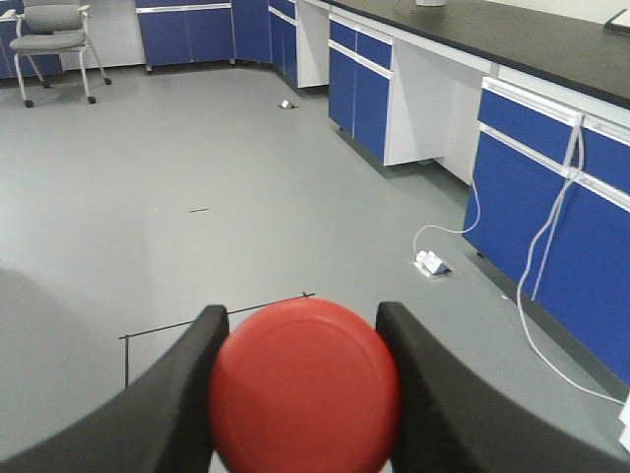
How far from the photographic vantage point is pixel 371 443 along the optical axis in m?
0.092

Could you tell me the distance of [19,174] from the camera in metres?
2.591

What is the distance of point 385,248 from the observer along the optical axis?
1.921 m

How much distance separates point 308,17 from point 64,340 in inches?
105.56

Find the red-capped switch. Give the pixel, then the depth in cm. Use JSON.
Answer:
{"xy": [303, 389], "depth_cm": 9.9}

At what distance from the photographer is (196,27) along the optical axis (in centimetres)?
419.9

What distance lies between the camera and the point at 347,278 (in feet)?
5.772

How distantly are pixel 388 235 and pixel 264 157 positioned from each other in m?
0.995

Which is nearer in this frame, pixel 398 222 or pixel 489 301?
pixel 489 301

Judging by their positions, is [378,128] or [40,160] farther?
[40,160]

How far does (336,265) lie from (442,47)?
872mm

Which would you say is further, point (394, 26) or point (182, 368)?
point (394, 26)

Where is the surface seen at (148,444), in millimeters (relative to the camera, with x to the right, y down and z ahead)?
(-22, 33, 70)

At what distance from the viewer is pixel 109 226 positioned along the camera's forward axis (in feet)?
6.940

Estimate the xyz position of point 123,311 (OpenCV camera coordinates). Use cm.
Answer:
(-60.0, 32.5, 163.1)

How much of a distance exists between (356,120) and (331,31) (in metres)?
0.545

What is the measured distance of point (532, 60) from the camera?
138.7 centimetres

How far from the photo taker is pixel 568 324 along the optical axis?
140.6 cm
